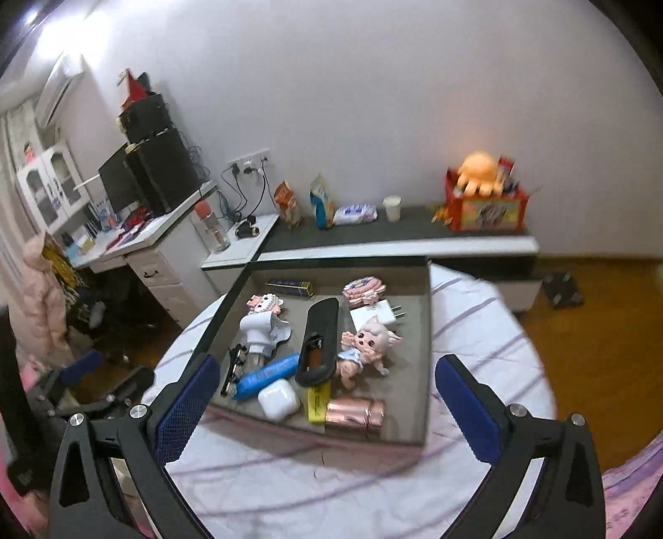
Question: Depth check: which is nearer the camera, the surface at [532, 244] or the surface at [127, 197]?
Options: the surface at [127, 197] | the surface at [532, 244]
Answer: the surface at [532, 244]

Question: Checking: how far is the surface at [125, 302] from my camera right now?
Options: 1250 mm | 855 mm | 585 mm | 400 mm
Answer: 1250 mm

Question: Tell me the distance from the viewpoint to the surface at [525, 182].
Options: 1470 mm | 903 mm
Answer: 903 mm

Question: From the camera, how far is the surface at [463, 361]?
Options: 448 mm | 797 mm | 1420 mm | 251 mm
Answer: 251 mm

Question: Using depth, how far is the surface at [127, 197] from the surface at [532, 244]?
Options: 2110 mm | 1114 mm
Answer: 2110 mm

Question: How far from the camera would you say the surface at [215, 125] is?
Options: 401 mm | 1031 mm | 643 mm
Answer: 1031 mm

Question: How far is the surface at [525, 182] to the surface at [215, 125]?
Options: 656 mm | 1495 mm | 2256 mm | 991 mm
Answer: 1495 mm

